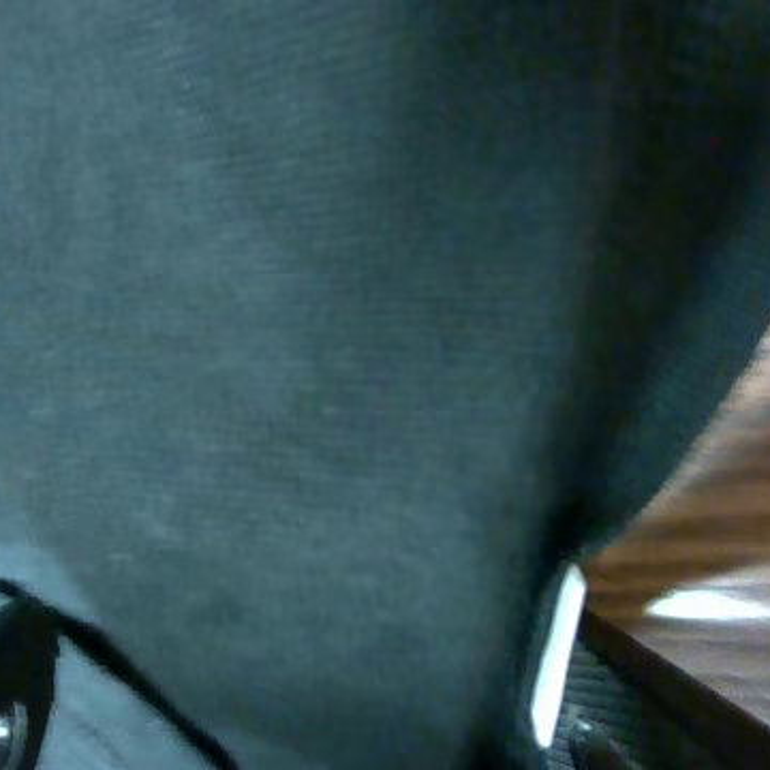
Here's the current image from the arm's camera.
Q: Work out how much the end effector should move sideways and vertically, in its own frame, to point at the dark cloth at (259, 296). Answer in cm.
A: Move the gripper 0.4 cm to the left and 4.4 cm up.
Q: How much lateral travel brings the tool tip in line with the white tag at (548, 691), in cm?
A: Estimate: 3.4 cm to the right.
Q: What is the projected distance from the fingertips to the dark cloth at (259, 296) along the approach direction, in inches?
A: Looks like 0.6 in.
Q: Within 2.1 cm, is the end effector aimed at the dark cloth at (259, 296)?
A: No
